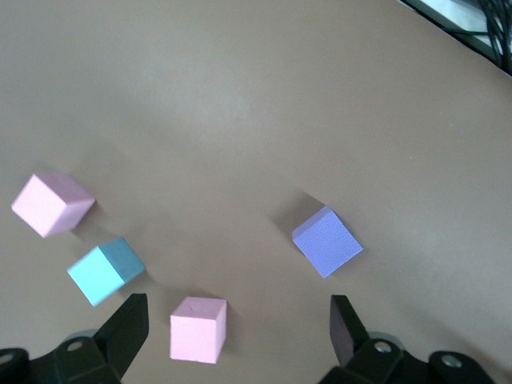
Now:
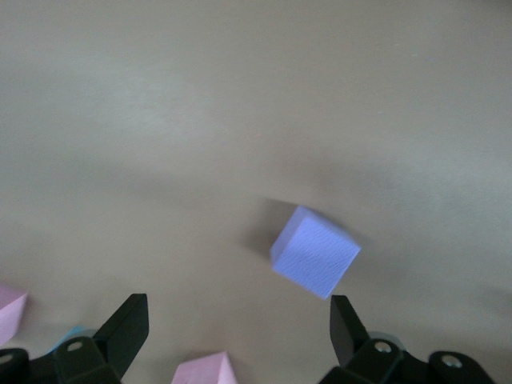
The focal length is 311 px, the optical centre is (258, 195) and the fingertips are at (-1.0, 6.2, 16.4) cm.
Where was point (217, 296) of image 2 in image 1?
[237, 253]
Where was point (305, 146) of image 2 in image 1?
[344, 162]
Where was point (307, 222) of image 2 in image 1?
[328, 218]
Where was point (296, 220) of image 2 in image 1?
[320, 214]
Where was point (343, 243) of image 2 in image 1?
[351, 240]
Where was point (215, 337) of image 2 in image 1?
[224, 285]
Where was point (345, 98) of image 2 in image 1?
[386, 137]
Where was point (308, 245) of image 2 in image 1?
[324, 233]
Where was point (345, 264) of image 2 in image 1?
[348, 256]
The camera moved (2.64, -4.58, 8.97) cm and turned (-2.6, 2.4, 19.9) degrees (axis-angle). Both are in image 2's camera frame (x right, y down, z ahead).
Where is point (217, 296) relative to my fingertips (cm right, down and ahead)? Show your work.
Same point in image 1: (237, 253)
Lens distortion: small
With the camera's turn undone = (237, 253) rotated by (2.6, -2.4, -19.9) degrees = (243, 245)
Parallax in y = 245 − 296 = -51 px
Pixels from centre = 245 − 195 = 50 px
Depth = (focal length × move down − pixels from centre × move ahead) / parallax = (311 × (-4.58) − 50 × 8.97) / (-51) = (-1424.38 − 448.5) / (-51) = -1872.88 / (-51) = 36.7 cm
Right of the camera = (x − centre x) × depth / focal length = (217 − 258) × 36.7 / 311 = -4.8 cm
Down from the camera = (y − centre y) × depth / focal length = (296 − 195) × 36.7 / 311 = 11.9 cm
Offset = (right, down, depth) − fingertips = (-4.8, 11.9, 36.7) − (-1.0, 6.2, 16.4) = (-3.8, 5.7, 20.3) cm
Is that point where the fingertips would close? no
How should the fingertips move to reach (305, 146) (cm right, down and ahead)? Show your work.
Same point in image 1: (344, 162)
Lens distortion: small
With the camera's turn undone = (344, 162) rotated by (2.6, -2.4, -19.9) degrees = (312, 123)
Parallax in y = 123 − 146 = -23 px
Pixels from centre = 123 − 195 = -72 px
Depth = (focal length × move down − pixels from centre × move ahead) / parallax = (311 × (-4.58) − (-72) × 8.97) / (-23) = (-1424.38 − (-645.84)) / (-23) = -778.54 / (-23) = 33.8 cm
Right of the camera = (x − centre x) × depth / focal length = (305 − 258) × 33.8 / 311 = 5.1 cm
Down from the camera = (y − centre y) × depth / focal length = (146 − 195) × 33.8 / 311 = -5.3 cm
Offset = (right, down, depth) − fingertips = (5.1, -5.3, 33.8) − (-1.0, 6.2, 16.4) = (6.1, -11.5, 17.4) cm
Is that point where the fingertips would close? no
